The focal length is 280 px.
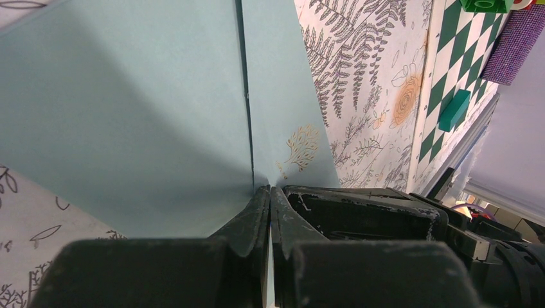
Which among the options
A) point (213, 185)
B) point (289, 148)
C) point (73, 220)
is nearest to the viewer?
point (73, 220)

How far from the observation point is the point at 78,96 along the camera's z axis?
77 millimetres

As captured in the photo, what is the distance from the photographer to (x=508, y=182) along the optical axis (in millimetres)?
681

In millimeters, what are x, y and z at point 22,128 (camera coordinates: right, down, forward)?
(-66, -8, 71)

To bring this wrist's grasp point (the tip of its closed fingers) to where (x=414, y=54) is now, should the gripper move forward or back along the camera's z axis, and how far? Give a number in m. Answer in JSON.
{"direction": "forward", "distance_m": 0.066}

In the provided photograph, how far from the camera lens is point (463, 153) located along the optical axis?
54.5 cm

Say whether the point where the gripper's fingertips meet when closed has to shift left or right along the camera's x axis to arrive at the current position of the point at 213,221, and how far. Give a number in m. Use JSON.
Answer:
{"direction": "left", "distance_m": 0.027}

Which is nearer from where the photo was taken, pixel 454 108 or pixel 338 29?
pixel 338 29

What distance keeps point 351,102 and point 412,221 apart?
3.21 inches

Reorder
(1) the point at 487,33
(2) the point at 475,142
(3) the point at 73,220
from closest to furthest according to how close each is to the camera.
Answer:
(3) the point at 73,220 → (1) the point at 487,33 → (2) the point at 475,142

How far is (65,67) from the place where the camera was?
7.2 centimetres

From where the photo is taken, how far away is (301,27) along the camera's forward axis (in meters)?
0.124

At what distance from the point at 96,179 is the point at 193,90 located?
4.4cm

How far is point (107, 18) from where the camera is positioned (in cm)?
7.4

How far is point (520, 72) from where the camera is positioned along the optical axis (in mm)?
521

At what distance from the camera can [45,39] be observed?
0.223 ft

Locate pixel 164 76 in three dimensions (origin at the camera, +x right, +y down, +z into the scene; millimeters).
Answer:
(-36, -26, 90)

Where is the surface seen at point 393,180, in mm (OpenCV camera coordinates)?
(134, 27, 309)

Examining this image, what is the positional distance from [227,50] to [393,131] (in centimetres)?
19.4

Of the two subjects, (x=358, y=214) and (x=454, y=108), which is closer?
(x=358, y=214)

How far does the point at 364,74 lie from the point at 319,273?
0.170 m

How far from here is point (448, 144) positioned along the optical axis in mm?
425

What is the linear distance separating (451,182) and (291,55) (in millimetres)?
536

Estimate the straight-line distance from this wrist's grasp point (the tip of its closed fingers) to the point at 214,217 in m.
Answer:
0.033

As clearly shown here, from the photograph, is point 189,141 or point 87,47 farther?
point 189,141

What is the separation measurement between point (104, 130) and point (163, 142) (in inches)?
0.77

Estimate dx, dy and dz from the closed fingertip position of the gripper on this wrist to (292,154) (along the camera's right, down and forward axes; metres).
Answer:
(0.013, -0.020, 0.005)
